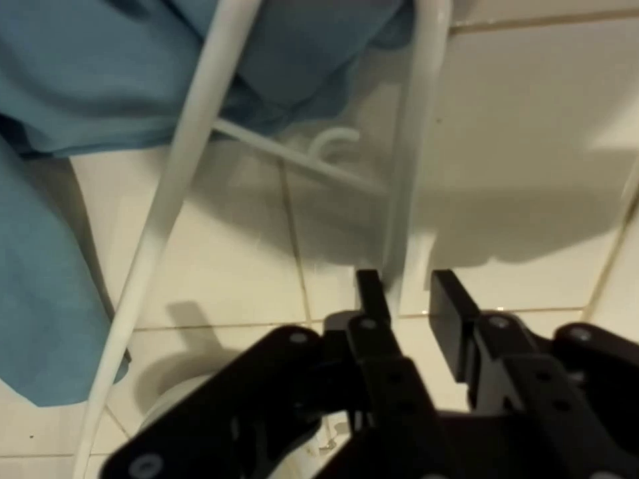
The surface at 200,203 sits 16.1cm from the camera.
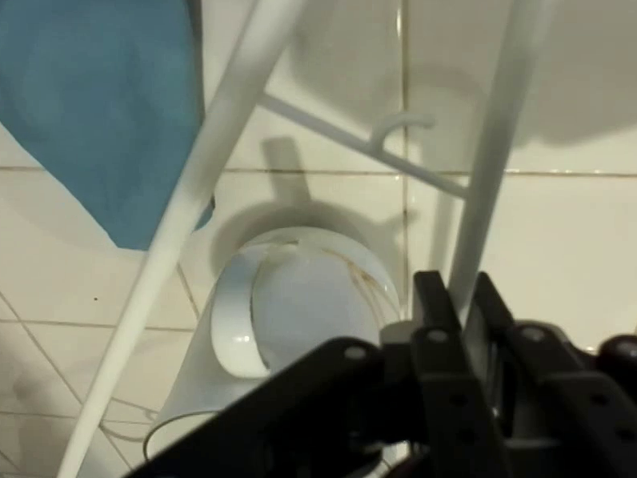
The surface at 606,221 sits 22.8cm from the camera.
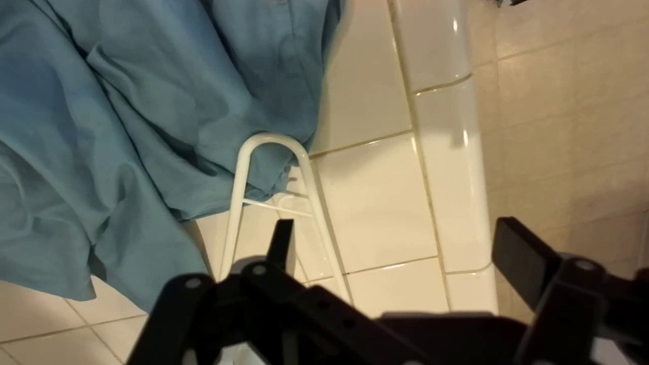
The bench at 375,203 sits 27.2cm from the camera.
